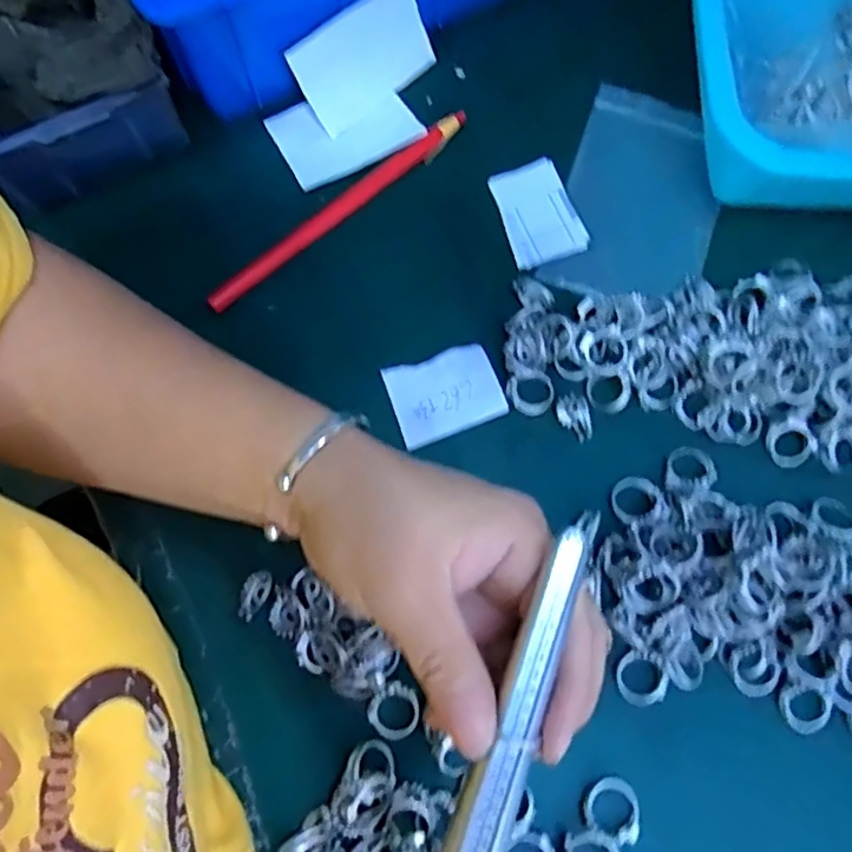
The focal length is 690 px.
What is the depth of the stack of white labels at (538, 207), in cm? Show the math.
Opposite edges: (523, 166), (557, 259)
Actual span parallel to the image plane ≈ 5.2 cm
Span in pixels = √((557 − 523)² + (259 − 166)²) = 99 px
Distance from the camera = focal length × actual span ÷ span in pixels = 690 × 5.2 ÷ 99 = 36.2 cm
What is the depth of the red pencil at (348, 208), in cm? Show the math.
Opposite edges: (210, 306), (466, 117)
Actual span parallel to the image plane ≈ 16.5 cm
Span in pixels = √((466 − 210)² + (306 − 117)²) = 318 px
Distance from the camera = focal length × actual span ÷ span in pixels = 690 × 16.5 ÷ 318 = 35.8 cm
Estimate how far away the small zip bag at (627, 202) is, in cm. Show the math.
Opposite edges: (656, 98), (589, 293)
Actual span parallel to the image plane ≈ 10.8 cm
Span in pixels = √((656 − 589)² + (293 − 98)²) = 206 px
Distance from the camera = focal length × actual span ÷ span in pixels = 690 × 10.8 ÷ 206 = 36.2 cm
